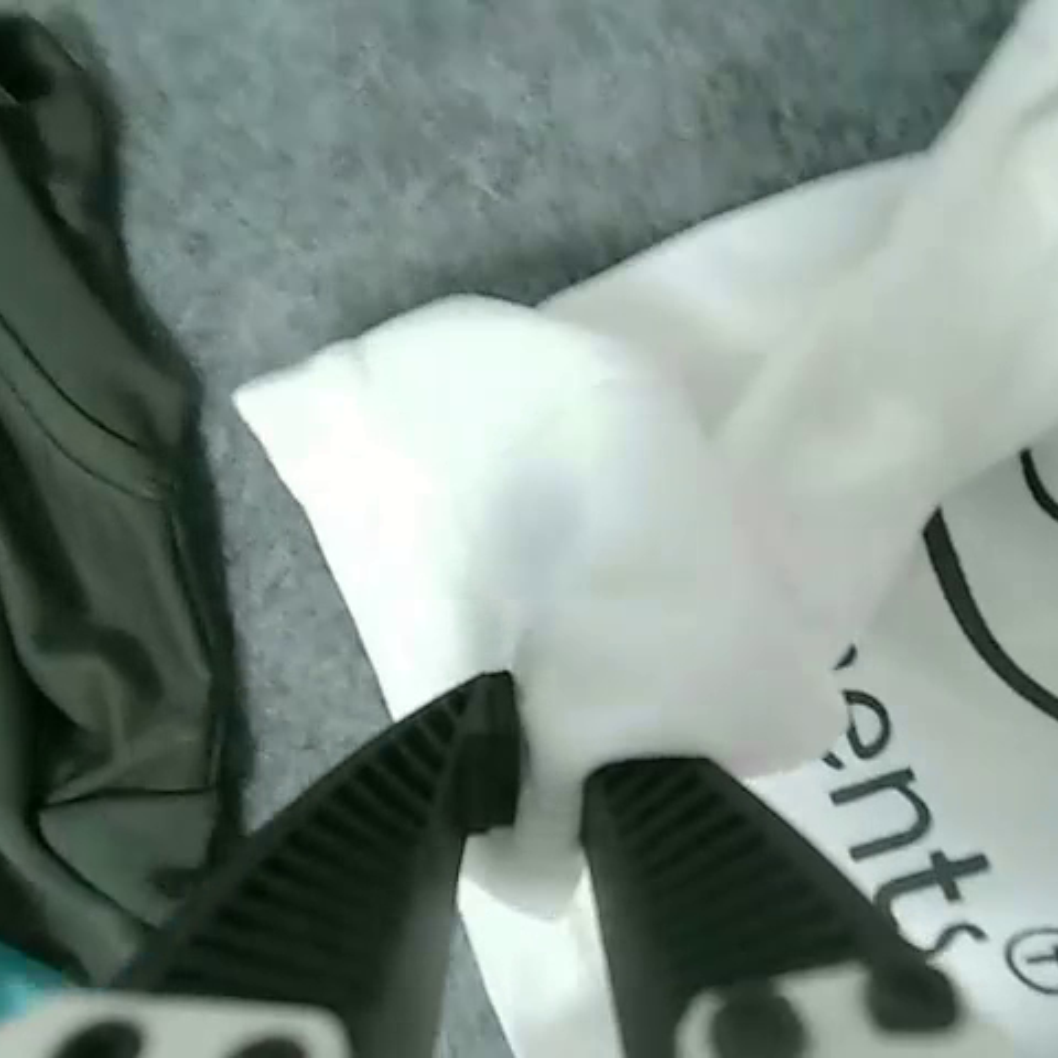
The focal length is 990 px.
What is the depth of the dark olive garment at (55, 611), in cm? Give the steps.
Physical size ≈ 17.3 cm
Endpoints: (55, 45), (55, 962)
Apparent size = 962 − 45 = 917 px
Distance = focal length × physical size / apparent size = 990 × 17.3 / 917 = 18.7 cm
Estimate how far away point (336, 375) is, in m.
0.15
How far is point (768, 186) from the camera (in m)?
0.16
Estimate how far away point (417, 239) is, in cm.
17.8
